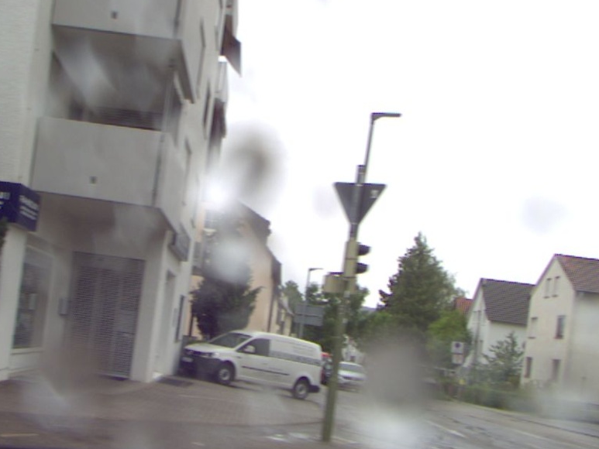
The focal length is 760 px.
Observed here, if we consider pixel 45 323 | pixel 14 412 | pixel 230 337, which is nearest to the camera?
pixel 14 412

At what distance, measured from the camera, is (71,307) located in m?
15.9

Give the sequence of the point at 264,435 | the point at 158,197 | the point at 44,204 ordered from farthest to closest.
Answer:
the point at 44,204 > the point at 158,197 > the point at 264,435

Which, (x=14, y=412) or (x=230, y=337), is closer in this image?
(x=14, y=412)

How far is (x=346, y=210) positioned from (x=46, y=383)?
19.0 feet

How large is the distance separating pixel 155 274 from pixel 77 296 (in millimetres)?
1783

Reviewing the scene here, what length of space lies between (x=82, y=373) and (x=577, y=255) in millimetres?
46303

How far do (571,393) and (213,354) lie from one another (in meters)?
35.1

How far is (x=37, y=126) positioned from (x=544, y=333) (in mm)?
48820

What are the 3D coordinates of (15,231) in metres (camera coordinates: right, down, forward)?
(-4.63, 0.07, 12.02)

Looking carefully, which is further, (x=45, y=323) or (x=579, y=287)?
(x=579, y=287)

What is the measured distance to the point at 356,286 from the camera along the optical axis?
478 inches

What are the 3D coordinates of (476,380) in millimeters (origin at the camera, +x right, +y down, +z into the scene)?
(14340, 12432, 64668)

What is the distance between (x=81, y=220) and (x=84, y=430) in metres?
8.38

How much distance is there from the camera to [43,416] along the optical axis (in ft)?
28.8

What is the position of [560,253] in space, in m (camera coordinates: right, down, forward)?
(17.46, 2.11, 55.69)

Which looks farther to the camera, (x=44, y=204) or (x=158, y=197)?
(x=44, y=204)

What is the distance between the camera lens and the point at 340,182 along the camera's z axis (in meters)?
12.3

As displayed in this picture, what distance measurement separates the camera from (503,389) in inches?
2180

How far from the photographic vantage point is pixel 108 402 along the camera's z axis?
37.8 feet

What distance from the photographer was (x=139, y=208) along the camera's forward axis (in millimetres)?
13426

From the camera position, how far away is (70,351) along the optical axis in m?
15.8

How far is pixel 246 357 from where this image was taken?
74.1 feet
